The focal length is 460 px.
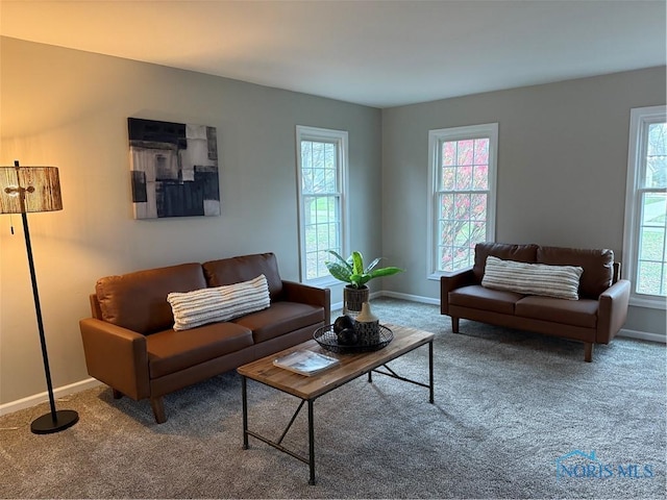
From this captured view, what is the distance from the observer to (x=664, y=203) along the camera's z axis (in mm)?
4098

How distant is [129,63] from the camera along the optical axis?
3516 mm

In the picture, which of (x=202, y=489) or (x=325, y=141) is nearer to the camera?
(x=202, y=489)

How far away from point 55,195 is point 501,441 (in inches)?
118

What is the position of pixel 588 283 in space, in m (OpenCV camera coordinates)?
(2.26, 0.30, 4.11)

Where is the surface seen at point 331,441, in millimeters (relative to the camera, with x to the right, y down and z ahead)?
(-9, 1079, 2613)

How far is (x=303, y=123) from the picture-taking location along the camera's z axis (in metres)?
4.89

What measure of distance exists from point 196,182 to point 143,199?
0.49 metres

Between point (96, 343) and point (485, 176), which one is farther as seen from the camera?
point (485, 176)

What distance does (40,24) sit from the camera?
2.72 m

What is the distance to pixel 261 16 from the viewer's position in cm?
269

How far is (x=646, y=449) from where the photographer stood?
2.48m

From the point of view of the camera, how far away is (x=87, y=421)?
2.93m

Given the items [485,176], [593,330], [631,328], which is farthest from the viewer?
[485,176]

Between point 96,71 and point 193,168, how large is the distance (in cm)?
98

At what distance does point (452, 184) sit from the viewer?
5414mm

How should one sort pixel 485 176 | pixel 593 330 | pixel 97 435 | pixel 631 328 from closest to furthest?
pixel 97 435 → pixel 593 330 → pixel 631 328 → pixel 485 176

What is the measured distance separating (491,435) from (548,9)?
8.11 ft

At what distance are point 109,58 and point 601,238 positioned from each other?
4.49m

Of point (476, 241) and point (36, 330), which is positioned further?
point (476, 241)

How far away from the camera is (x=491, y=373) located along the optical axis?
354 centimetres

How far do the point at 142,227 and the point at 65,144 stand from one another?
2.60ft

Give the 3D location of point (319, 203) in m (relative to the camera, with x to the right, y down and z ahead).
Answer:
(-0.16, -0.53, 5.25)
